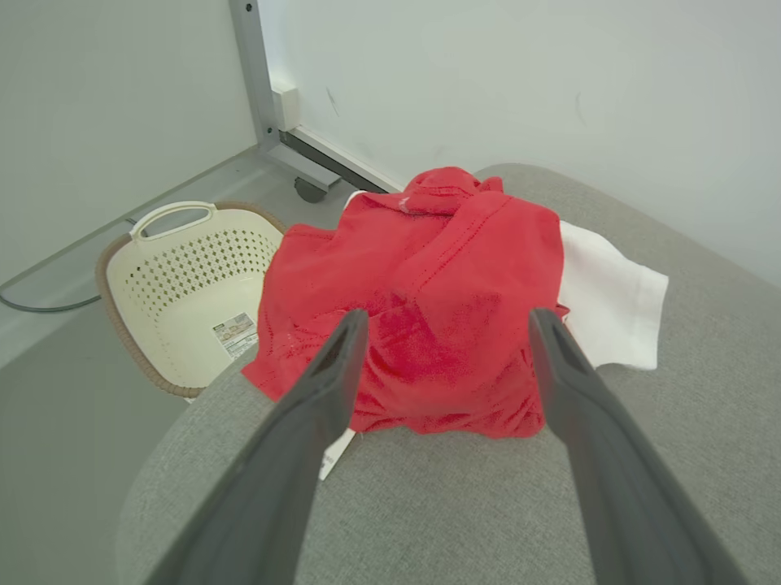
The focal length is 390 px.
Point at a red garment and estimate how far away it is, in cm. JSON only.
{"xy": [427, 277], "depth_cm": 19.6}
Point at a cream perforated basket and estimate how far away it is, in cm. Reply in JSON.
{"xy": [172, 214], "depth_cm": 60.7}
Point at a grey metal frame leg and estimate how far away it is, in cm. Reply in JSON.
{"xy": [248, 81], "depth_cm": 69.9}
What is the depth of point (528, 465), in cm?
23.3
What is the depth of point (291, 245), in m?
0.266
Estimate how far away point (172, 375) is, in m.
0.550
